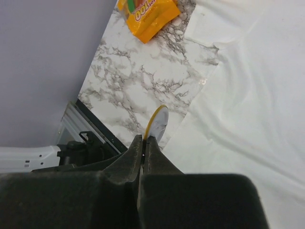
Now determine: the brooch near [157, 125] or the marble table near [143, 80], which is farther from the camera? I'd go with the marble table.
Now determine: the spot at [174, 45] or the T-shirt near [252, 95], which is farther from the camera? I'd go with the spot at [174, 45].
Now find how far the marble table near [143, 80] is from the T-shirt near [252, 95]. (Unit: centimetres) They're about 28cm apart.
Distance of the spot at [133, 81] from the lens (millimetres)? About 544mm.
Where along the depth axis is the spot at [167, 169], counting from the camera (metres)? I'd estimate 0.08m.
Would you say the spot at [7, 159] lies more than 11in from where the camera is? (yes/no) Yes.
